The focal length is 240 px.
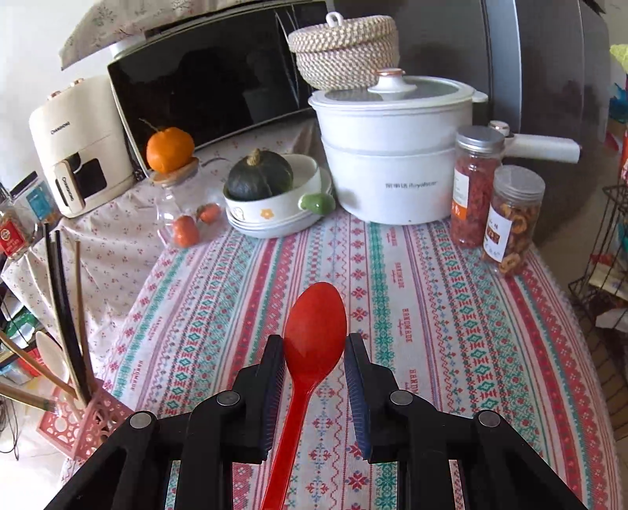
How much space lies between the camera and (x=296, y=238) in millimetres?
428

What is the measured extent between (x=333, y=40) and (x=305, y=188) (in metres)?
0.22

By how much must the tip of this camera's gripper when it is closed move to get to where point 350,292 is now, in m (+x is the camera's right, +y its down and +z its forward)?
(0.040, -0.003, 0.203)

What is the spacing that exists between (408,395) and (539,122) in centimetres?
64.6

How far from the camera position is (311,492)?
0.583 feet

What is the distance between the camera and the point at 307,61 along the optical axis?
0.35 m

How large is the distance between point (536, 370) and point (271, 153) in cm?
44.3

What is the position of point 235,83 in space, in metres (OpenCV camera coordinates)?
(-0.157, -0.357, 0.477)

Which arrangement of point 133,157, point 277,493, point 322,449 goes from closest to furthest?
point 277,493, point 322,449, point 133,157

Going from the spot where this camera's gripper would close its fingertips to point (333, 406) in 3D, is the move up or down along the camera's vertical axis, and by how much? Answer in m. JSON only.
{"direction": "down", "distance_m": 0.091}

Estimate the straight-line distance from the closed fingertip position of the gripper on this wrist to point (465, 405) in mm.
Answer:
175

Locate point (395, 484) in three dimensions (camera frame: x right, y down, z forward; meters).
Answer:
(0.062, 0.172, 0.170)

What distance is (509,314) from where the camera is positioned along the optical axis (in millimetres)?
259

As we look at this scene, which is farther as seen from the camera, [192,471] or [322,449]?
[322,449]

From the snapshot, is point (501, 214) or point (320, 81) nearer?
point (501, 214)

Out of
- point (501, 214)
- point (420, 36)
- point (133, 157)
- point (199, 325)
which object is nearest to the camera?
point (501, 214)

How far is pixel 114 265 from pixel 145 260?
8.7 cm

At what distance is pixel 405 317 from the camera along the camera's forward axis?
0.29m

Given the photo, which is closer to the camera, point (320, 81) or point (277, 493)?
point (277, 493)

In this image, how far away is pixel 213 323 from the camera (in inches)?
13.12

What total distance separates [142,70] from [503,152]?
588 mm

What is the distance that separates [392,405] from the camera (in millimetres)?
75

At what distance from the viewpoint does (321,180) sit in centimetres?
42.2

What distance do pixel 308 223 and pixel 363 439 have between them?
0.37m

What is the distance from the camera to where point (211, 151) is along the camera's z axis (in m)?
0.55

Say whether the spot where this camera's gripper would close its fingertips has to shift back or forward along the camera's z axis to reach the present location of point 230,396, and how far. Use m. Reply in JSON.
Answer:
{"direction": "back", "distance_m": 0.051}

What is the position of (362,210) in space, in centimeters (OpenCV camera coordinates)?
(6.7, -7.5, 39.9)
